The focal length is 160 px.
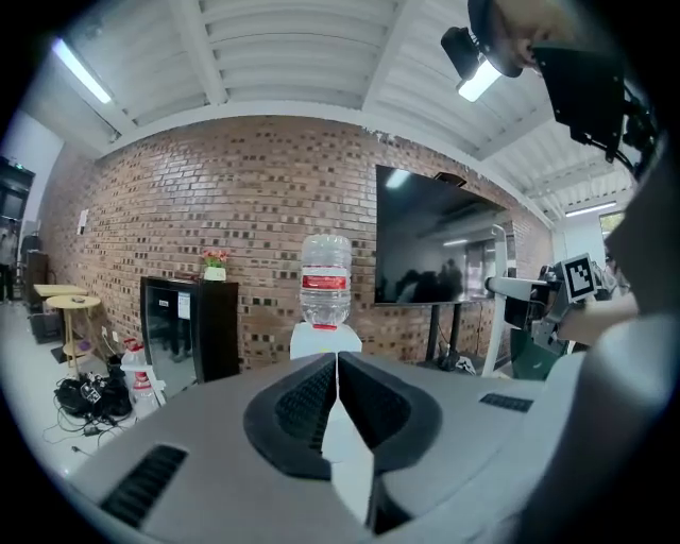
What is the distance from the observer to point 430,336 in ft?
3.044

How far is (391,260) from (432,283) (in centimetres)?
26.9

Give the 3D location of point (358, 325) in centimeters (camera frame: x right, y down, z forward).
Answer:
(12.0, 39.9, 109.3)

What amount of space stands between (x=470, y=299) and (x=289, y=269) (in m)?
1.153

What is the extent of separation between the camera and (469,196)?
0.861m

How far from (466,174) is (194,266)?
280.2cm

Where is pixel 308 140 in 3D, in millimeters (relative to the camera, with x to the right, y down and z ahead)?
(-267, -1045, 1089)

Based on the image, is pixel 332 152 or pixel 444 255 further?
pixel 332 152

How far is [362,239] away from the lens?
44.59 inches

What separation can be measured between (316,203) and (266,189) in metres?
0.373

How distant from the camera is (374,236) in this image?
3.782 feet

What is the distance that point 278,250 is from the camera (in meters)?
1.011

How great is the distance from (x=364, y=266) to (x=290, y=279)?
1.695 ft

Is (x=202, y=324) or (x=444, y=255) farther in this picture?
(x=444, y=255)

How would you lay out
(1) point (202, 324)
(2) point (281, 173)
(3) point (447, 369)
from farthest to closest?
(2) point (281, 173) → (3) point (447, 369) → (1) point (202, 324)

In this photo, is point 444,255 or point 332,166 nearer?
point 444,255

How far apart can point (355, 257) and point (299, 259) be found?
1.261ft

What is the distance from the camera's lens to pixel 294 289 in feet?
3.346

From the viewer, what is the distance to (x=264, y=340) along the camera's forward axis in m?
0.960

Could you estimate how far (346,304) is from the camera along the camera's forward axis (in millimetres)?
745

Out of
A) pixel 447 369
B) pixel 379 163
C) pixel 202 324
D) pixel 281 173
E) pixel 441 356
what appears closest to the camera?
pixel 202 324

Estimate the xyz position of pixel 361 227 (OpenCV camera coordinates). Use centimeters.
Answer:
(14.6, -29.9, 113.6)

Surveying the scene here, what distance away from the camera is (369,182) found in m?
1.171
